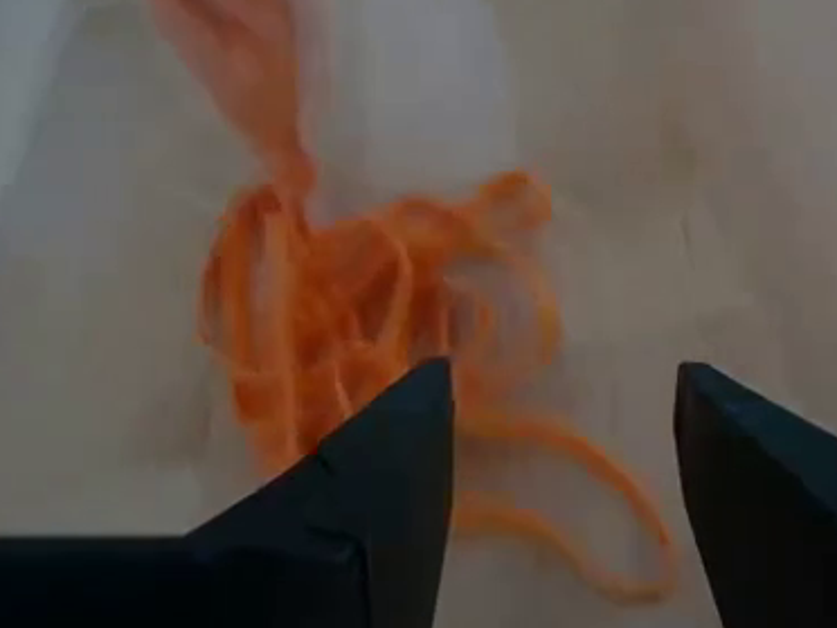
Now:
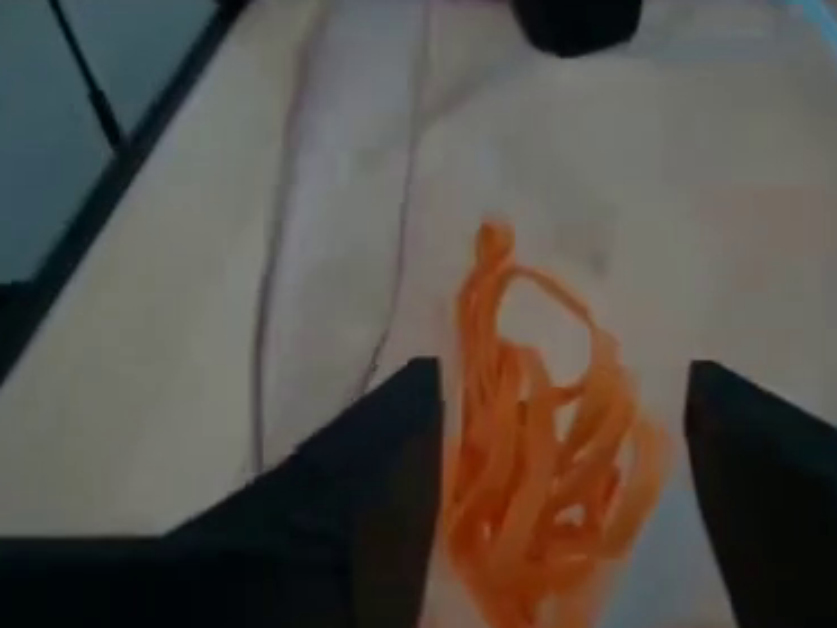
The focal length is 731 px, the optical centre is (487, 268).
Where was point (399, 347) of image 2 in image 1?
[142, 76]
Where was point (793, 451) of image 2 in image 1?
on the gripper
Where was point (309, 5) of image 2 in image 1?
out of view
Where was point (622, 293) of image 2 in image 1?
out of view
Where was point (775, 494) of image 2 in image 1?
on the gripper
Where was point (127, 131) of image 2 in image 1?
out of view
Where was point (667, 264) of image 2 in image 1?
out of view
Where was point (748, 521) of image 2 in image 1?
on the gripper
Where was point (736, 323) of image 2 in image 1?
out of view
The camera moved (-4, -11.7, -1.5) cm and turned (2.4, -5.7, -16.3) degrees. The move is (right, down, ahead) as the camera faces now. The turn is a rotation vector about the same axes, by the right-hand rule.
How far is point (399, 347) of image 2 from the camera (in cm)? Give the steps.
Same point in image 1: (142, 76)
Lens distortion: small
Without the rotation = (142, 76) rotated by (-2.4, 5.7, 16.3) degrees = (289, 40)
Disparity in y = 40 − 347 = -307 px
Pixels from centre = 40 − 268 = -228 px
Depth = (focal length × move down − pixels from centre × move ahead) ÷ disparity = (731 × (-11.7) − (-228) × (-1.5)) ÷ (-307) = (-8552.7 − 342) ÷ (-307) = -8894.7 ÷ (-307) = 29.0 cm
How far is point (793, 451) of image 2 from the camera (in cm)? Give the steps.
Same point in image 1: it moves with the camera, so can't triangulate
Estimated depth ≈ 7.3 cm
